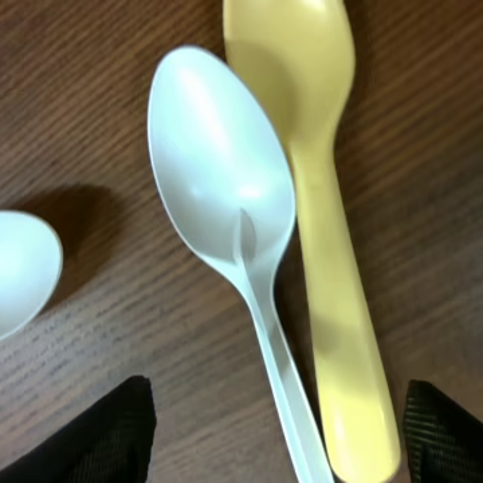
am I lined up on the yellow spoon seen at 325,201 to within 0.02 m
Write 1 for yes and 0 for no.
0

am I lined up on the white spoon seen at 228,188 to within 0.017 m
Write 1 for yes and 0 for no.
0

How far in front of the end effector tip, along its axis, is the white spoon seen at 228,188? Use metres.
0.045 m ahead.

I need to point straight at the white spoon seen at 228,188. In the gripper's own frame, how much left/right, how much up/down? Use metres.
To line the gripper up with the white spoon seen at 228,188 in its own frame, it should move 0.014 m to the left and 0.034 m up.

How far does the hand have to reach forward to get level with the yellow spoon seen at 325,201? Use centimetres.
Still 4.4 cm.

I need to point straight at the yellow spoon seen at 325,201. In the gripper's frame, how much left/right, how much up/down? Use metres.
It's 0.013 m to the right and 0.030 m up.

